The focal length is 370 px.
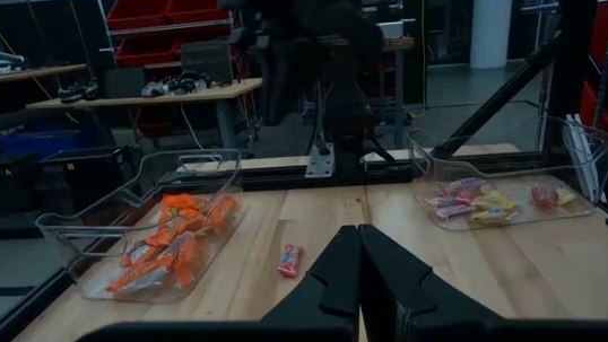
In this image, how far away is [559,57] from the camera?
55.4cm

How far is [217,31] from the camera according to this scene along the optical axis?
3376 millimetres

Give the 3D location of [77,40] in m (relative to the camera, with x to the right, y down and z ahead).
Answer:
(-2.166, -1.254, 3.593)

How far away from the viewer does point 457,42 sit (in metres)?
4.818

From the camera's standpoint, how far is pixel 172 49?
337.5 cm

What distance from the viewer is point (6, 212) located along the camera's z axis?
242.8 cm

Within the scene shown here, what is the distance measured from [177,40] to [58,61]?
125.1 centimetres

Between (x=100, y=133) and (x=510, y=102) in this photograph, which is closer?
(x=510, y=102)

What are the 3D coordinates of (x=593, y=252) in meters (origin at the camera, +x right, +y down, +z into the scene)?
(0.346, 0.097, 0.416)

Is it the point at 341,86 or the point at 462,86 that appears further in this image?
the point at 462,86

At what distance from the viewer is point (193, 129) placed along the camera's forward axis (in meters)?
3.142

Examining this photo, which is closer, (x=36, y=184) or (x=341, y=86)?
(x=341, y=86)

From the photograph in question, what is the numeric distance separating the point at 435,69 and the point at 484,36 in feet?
2.354

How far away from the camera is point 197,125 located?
3134 millimetres

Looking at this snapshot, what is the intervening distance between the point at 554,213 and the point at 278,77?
0.437 metres

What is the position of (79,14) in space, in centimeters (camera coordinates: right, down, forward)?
(-211.4, -148.1, 354.5)

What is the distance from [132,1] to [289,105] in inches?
147.13

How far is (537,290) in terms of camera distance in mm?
370

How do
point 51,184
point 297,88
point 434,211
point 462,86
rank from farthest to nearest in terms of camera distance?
point 462,86, point 51,184, point 434,211, point 297,88

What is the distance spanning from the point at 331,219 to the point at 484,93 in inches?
170.95

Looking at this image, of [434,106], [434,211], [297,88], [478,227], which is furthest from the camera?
[434,106]

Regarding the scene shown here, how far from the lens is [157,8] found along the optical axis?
3.421m

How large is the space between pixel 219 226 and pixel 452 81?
191.65 inches
